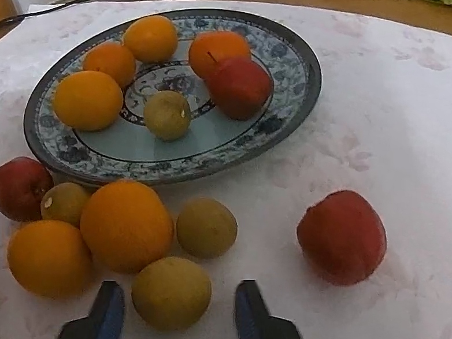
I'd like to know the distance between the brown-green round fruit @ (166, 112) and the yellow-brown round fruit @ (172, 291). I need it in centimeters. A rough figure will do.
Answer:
Roughly 9cm.
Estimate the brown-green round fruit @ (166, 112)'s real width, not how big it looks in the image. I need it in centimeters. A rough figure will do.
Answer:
2cm wide.
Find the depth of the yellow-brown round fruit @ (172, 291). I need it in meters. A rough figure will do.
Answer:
0.11m, roughly.
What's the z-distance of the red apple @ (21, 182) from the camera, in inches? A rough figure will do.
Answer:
6in or so.
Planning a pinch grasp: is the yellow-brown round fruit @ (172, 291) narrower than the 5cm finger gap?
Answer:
Yes.
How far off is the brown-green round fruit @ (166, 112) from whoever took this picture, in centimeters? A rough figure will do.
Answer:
It's 17cm away.
